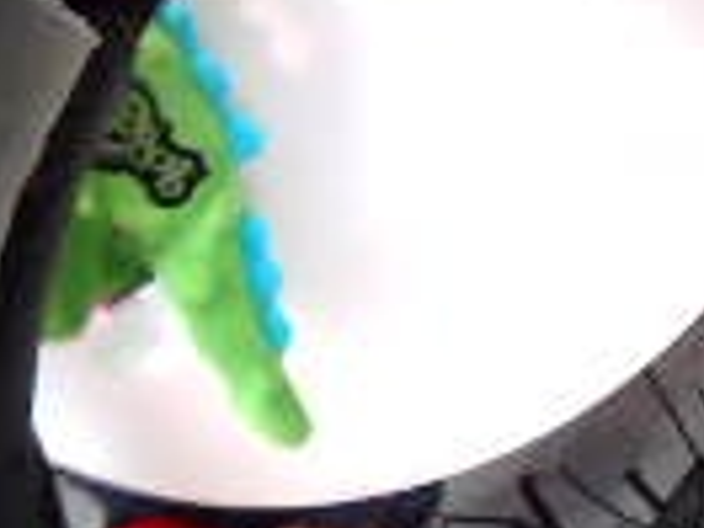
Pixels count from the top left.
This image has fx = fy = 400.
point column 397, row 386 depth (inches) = 9.5
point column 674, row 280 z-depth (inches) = 9.0
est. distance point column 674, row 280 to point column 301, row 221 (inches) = 9.9
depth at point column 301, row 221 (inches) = 7.8
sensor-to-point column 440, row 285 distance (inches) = 8.5
